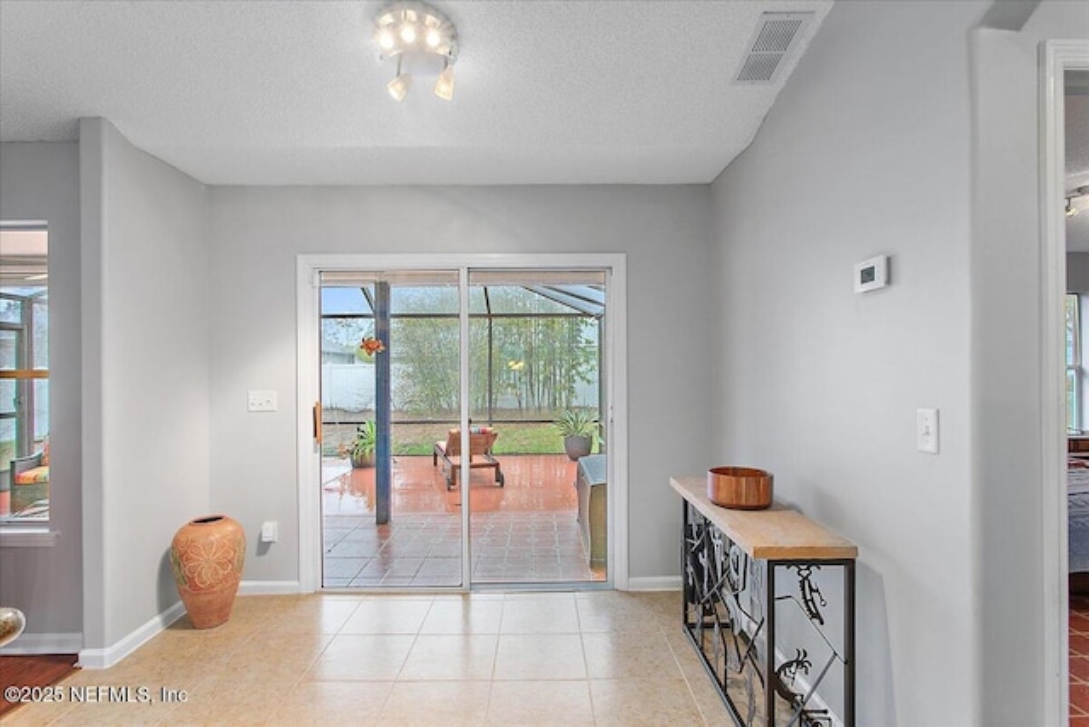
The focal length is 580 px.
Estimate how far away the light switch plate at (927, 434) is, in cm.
157.5
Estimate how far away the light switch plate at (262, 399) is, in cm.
357.4
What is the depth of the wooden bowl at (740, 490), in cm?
233.0
